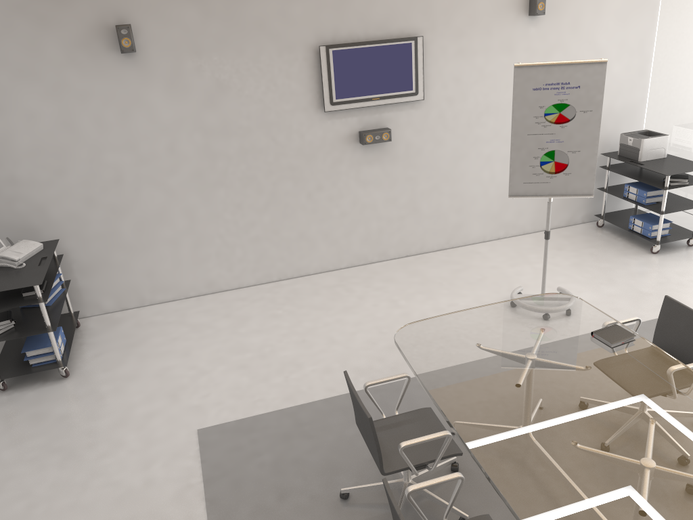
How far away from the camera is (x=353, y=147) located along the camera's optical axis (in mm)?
5904

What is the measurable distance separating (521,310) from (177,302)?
3466mm

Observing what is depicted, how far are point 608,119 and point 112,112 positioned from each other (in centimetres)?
513

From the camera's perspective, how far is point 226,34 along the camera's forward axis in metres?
5.19

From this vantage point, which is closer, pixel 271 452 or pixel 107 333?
pixel 271 452

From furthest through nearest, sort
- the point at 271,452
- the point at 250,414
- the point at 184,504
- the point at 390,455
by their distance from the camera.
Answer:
the point at 250,414 > the point at 271,452 > the point at 184,504 > the point at 390,455

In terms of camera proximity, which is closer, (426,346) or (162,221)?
(426,346)

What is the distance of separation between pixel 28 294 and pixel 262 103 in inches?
100

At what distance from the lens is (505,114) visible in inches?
246

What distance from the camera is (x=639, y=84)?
21.6 ft

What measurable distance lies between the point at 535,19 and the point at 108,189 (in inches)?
174

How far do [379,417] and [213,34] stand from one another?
3.47 meters

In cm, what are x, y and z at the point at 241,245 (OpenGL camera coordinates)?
(-104, 14, -594)

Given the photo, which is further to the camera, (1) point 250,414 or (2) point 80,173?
(2) point 80,173

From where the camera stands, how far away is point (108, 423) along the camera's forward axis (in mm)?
4249

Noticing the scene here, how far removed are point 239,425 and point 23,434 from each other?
153cm

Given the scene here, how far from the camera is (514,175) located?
4868 mm

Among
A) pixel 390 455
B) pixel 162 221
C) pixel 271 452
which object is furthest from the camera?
pixel 162 221

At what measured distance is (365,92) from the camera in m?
5.68

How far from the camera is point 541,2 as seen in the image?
578 cm

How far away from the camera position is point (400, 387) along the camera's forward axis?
439cm

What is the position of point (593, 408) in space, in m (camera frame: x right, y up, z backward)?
(1.21, -0.73, -2.94)

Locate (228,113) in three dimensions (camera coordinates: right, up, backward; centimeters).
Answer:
(-107, 133, -544)
